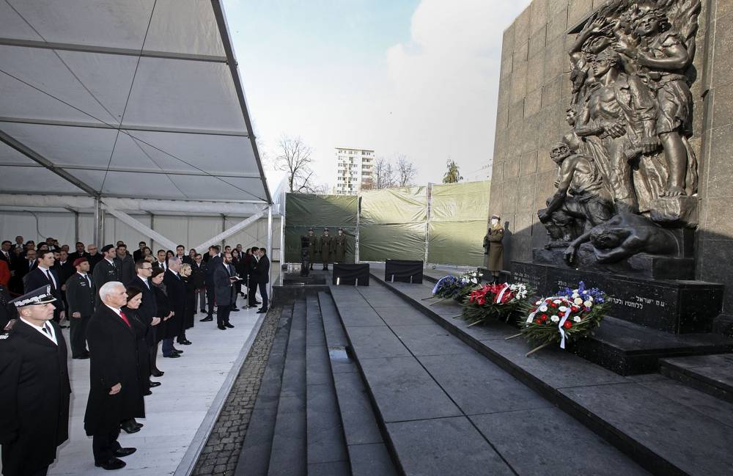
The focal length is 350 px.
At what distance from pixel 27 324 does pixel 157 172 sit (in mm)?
8066

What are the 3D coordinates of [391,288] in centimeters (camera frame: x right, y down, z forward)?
(74, 152, 1068)

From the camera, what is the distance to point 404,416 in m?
3.31

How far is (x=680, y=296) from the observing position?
4.40m

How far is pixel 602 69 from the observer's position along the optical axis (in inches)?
245

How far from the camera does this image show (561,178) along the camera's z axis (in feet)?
22.8

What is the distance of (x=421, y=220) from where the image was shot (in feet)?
55.8

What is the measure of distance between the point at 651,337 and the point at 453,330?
2.63 m

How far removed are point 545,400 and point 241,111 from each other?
6.97 meters

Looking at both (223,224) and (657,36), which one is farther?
(223,224)

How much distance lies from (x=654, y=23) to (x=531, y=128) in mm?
4090

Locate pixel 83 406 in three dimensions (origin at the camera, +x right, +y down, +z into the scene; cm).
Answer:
(-360, 215, 452)

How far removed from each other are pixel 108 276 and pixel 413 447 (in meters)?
7.12

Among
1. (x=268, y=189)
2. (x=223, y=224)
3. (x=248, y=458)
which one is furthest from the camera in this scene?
(x=223, y=224)

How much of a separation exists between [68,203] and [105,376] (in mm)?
9381

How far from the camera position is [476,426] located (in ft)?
10.2

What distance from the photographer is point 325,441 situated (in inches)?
138

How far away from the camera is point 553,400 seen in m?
3.51

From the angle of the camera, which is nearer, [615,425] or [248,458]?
[615,425]

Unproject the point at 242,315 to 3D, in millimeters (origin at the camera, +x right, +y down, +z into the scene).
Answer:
(-3442, 2165, 9883)

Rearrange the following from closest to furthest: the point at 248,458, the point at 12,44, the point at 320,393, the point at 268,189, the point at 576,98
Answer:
the point at 248,458
the point at 320,393
the point at 12,44
the point at 576,98
the point at 268,189

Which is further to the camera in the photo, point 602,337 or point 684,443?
point 602,337

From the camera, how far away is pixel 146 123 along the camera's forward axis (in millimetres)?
7621
